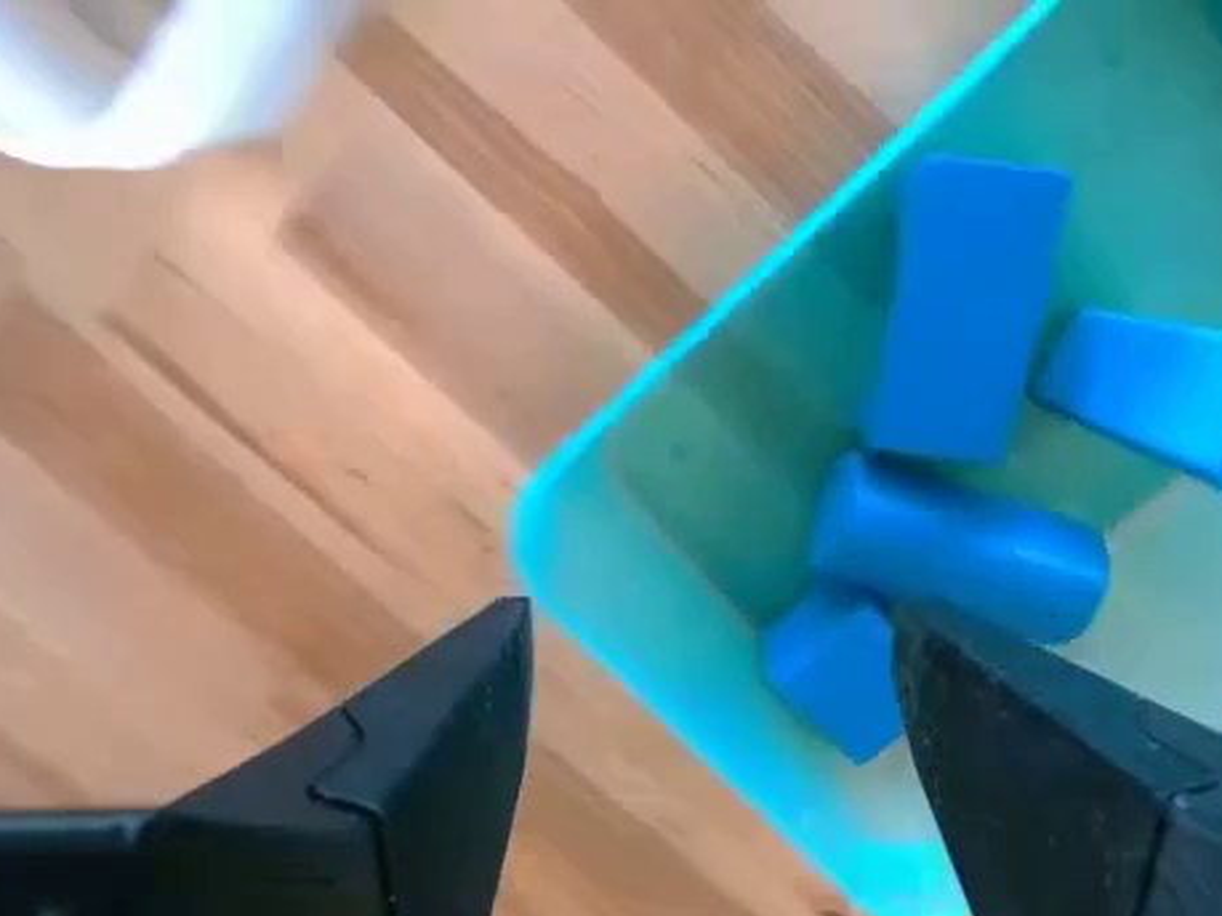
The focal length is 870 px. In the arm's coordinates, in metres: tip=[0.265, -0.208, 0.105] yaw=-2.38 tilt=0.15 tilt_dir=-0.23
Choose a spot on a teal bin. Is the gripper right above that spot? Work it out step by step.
Teal bin: at (650, 424)
Spot straight below the gripper: (714, 448)
Error right in the image: about -0.016 m
Error up in the image: about 0.006 m
Image right, in the arm's axes = (cos(yaw), sin(yaw)) = (cos(-2.38), sin(-2.38)) = (-0.724, -0.690)
Image up, in the arm's axes = (-sin(yaw), cos(yaw)) = (0.690, -0.724)
Move = error right * image right + error up * image up = -0.016 * (-0.724, -0.690) + 0.006 * (0.690, -0.724) = (0.016, 0.007) m
New position = tip + move = (0.265, -0.208) + (0.016, 0.007) = (0.281, -0.201) m
Distance to move = sqrt(0.016^2 + 0.007^2) = 0.017 m
Lined up (within 0.02 m)? 0.017 < 0.02, so yes
